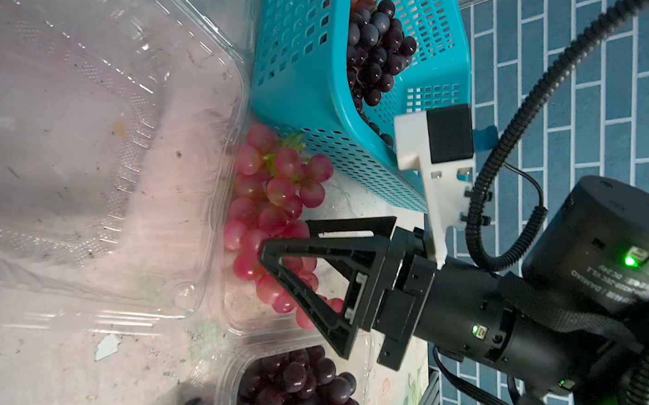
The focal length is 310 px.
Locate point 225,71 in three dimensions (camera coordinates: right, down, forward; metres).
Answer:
(-0.068, -0.086, 0.237)

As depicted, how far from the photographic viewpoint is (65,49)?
167mm

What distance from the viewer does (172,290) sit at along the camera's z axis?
0.655ft

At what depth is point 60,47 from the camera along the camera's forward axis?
16.6 cm

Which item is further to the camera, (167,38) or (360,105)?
(360,105)

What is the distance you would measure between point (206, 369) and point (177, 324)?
0.125 ft

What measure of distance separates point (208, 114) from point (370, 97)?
0.17m

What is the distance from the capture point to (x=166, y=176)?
0.20 m

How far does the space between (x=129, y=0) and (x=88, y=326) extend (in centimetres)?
16.2

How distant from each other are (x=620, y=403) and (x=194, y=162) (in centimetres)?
26.5

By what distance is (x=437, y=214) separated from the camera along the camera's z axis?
0.17 m

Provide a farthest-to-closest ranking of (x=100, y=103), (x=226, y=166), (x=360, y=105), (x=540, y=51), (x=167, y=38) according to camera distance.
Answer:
(x=540, y=51) → (x=360, y=105) → (x=226, y=166) → (x=167, y=38) → (x=100, y=103)

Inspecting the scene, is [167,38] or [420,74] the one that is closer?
[167,38]

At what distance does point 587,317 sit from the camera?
122mm

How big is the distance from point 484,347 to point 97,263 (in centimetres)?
20.5

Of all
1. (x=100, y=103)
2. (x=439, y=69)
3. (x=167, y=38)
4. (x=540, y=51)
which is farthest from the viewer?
(x=540, y=51)

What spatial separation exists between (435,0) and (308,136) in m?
0.27

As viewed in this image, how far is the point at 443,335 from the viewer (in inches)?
6.41

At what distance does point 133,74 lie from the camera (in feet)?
0.62

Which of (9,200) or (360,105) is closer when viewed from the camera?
(9,200)

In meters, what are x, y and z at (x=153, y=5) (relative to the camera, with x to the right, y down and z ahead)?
(-0.096, -0.106, 0.200)

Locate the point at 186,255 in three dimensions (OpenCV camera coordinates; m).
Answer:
(-0.085, 0.032, 0.208)

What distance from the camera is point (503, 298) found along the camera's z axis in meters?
0.16
